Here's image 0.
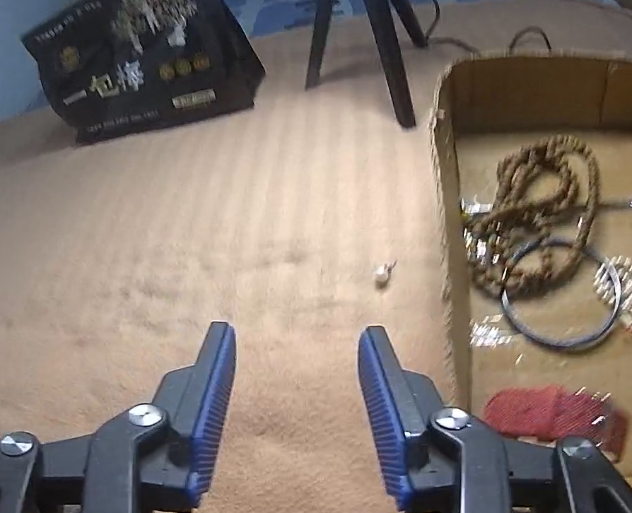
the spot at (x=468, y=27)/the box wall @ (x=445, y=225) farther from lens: the spot at (x=468, y=27)
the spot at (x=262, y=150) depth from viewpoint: 35.5 centimetres
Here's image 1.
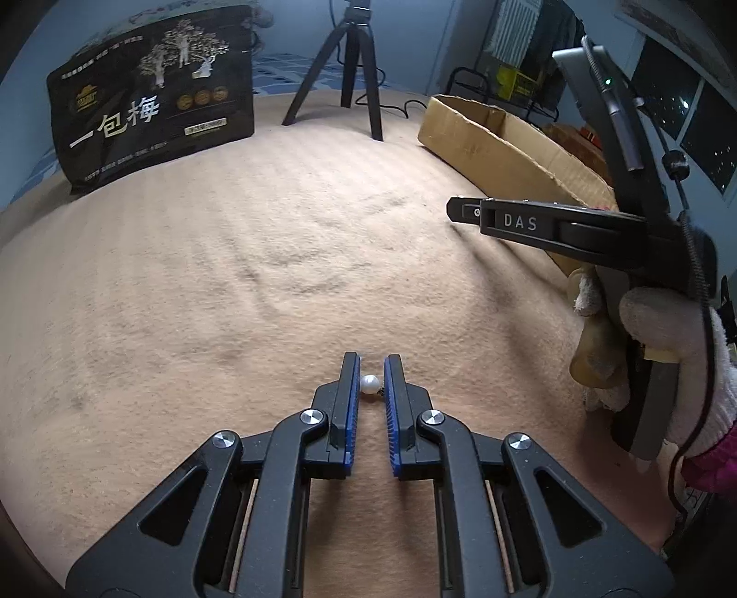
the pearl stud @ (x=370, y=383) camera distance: 11.9 centimetres
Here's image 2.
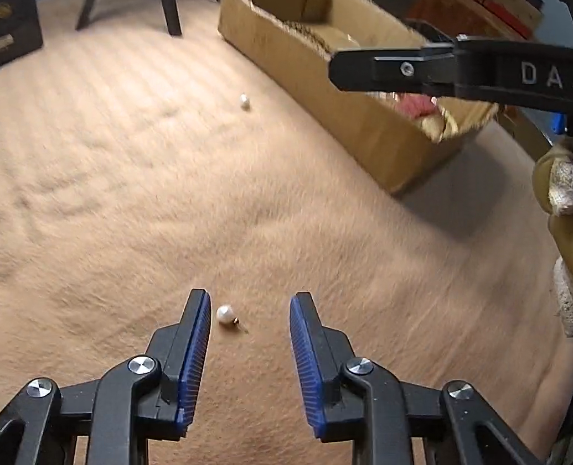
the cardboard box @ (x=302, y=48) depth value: 23.0 centimetres
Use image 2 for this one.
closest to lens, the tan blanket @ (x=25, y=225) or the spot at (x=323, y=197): the tan blanket @ (x=25, y=225)
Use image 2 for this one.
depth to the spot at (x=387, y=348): 18.3 centimetres
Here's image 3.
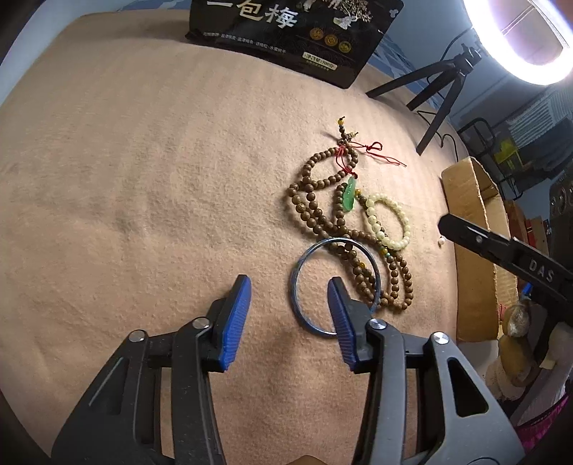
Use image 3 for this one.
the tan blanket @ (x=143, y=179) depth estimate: 12.4 centimetres
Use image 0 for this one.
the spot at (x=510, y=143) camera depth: 28.1 centimetres
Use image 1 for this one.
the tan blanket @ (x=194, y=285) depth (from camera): 13.8 centimetres
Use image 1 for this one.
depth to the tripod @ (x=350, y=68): 31.1 centimetres
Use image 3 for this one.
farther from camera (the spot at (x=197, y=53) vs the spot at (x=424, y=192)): the spot at (x=424, y=192)
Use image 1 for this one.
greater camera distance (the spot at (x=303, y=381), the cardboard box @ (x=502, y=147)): the cardboard box @ (x=502, y=147)
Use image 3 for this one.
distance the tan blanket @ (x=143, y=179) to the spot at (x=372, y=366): 16.2 centimetres
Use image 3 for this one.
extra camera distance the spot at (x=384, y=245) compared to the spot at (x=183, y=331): 11.0 centimetres
